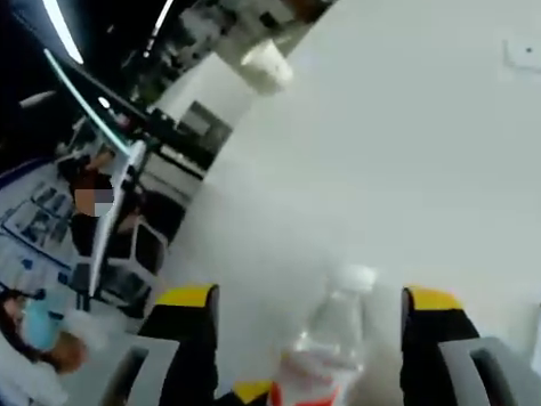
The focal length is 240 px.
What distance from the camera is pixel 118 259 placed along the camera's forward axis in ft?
3.727

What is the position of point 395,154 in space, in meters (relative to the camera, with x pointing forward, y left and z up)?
(0.199, -0.115, 0.044)

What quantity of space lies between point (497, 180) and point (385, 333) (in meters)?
0.144

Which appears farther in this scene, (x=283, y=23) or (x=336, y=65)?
(x=283, y=23)

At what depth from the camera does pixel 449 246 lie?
136 mm

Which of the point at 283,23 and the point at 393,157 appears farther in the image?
the point at 283,23

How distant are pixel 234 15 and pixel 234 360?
4.937 m

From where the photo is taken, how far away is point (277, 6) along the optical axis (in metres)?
3.059

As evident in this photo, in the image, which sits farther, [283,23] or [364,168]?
[283,23]

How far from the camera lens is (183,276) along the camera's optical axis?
371mm

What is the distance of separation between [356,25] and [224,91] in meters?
1.557

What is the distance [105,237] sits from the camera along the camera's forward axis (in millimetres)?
313

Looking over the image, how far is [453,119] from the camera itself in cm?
16.5

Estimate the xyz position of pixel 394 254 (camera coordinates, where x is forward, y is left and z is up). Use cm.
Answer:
(16.5, -9.3, -4.2)

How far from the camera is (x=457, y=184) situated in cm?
14.7

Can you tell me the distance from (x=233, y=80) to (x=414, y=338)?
1.981 m

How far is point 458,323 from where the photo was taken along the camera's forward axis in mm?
58
